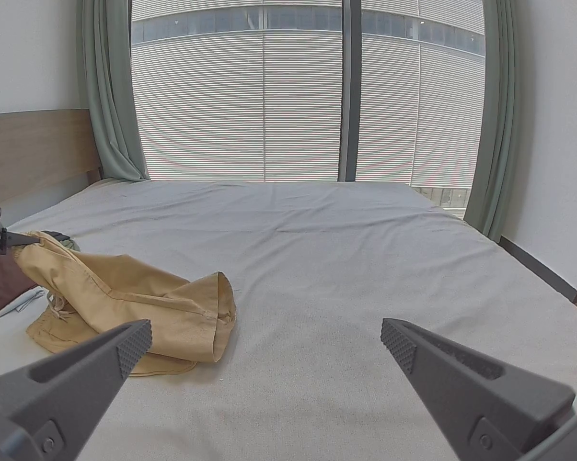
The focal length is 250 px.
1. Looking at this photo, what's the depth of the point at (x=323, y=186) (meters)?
1.321 m
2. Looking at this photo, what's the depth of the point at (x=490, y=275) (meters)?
0.578 m
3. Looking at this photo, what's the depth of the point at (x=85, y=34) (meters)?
0.883 m
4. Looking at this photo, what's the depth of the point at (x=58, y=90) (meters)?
0.920 m
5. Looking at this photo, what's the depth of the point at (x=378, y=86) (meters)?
1.274 m
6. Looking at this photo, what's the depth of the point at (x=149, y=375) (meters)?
0.332 m
